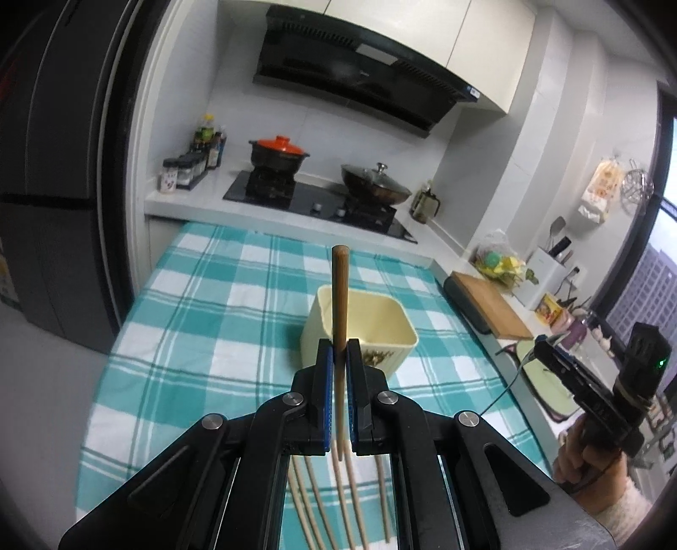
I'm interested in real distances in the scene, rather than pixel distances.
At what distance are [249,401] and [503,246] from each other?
3.527 ft

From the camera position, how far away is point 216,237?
66.5 cm

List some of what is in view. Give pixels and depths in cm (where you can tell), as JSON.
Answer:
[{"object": "cream utensil holder", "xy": [381, 325], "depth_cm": 49.0}, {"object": "teal checked tablecloth", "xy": [203, 330], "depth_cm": 41.6}, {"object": "wooden chopstick", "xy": [339, 296]}]

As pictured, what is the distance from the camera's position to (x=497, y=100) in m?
0.77

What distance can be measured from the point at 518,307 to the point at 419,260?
18.56 inches

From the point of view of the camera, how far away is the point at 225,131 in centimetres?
100.8

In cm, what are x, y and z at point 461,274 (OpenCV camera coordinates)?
(43.5, -1.9, 83.8)

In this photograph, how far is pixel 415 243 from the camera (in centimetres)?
99.8

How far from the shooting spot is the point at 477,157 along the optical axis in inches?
39.79

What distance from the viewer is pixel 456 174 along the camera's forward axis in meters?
1.15

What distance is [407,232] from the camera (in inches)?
41.86

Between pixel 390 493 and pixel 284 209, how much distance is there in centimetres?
81.5

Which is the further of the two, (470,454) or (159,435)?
(159,435)

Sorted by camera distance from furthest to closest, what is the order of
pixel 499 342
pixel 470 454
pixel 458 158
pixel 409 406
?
pixel 458 158
pixel 499 342
pixel 409 406
pixel 470 454

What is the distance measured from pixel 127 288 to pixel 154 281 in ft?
1.34

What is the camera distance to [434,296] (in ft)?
2.67

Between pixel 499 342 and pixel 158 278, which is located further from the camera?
pixel 499 342

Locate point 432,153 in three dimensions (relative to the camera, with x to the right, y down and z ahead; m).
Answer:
(0.526, -0.697, 1.249)
